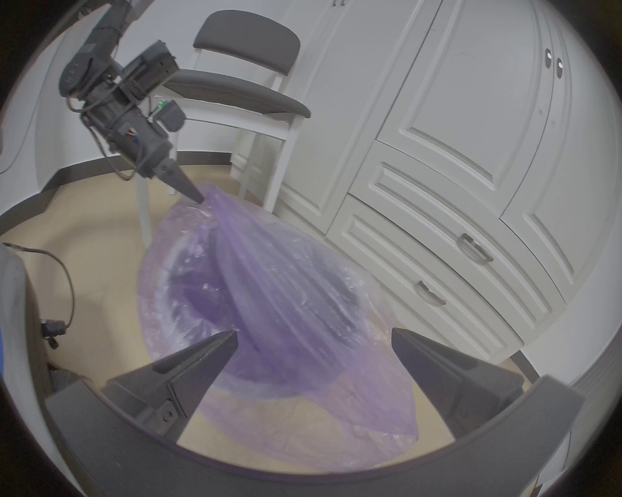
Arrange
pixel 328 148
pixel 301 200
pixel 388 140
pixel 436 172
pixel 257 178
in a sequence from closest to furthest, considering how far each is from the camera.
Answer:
pixel 436 172 → pixel 388 140 → pixel 328 148 → pixel 301 200 → pixel 257 178

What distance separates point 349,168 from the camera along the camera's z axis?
1.629ft

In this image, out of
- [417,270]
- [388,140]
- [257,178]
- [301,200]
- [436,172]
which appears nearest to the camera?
[436,172]

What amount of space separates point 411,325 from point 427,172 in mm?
487

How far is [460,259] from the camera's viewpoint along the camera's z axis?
1.171 ft

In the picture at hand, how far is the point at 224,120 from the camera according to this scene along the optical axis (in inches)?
10.62

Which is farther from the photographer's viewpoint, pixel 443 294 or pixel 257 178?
pixel 257 178

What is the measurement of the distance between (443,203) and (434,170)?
90 mm

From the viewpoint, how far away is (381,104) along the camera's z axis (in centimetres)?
37.0

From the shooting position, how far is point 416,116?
0.33m

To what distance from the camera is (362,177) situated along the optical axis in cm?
47.7

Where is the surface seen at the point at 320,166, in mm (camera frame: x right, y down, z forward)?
(35, -292, 557)

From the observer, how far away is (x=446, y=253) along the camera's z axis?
37.9 cm

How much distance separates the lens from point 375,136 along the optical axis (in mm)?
416

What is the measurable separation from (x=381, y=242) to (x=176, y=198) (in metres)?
0.83

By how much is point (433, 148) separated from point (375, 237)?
0.31 m

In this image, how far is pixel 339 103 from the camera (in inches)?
17.40

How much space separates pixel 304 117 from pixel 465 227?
484 millimetres

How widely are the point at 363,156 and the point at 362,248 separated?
0.29m

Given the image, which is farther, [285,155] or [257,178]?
[257,178]

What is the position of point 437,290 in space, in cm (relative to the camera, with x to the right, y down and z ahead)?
(37.5, 12.2, 41.7)

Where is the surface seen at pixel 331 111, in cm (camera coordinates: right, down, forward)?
(7.1, -46.3, 46.8)
